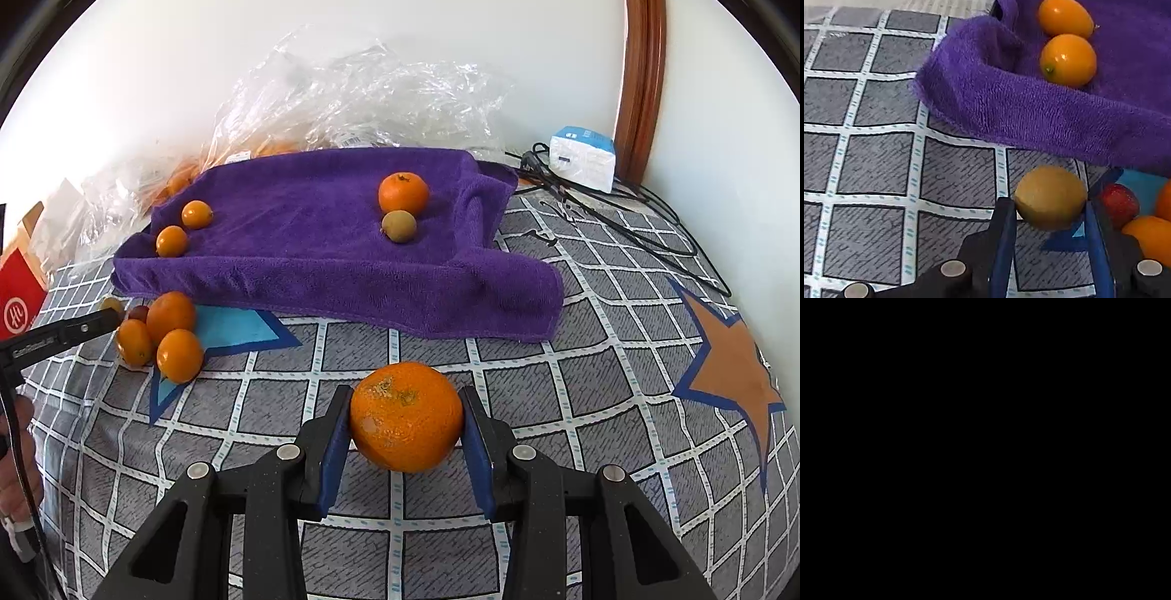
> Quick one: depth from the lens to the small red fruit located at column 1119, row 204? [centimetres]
13.3 cm
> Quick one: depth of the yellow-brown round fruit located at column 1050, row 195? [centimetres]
11.6 cm
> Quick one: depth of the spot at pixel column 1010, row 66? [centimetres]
18.6 cm
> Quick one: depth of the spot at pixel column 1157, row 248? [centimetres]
11.5 cm
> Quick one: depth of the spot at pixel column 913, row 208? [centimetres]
13.7 cm
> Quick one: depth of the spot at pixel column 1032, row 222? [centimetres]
11.9 cm
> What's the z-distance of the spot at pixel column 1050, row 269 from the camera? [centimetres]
13.1 cm
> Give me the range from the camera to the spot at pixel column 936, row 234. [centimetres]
13.4 cm
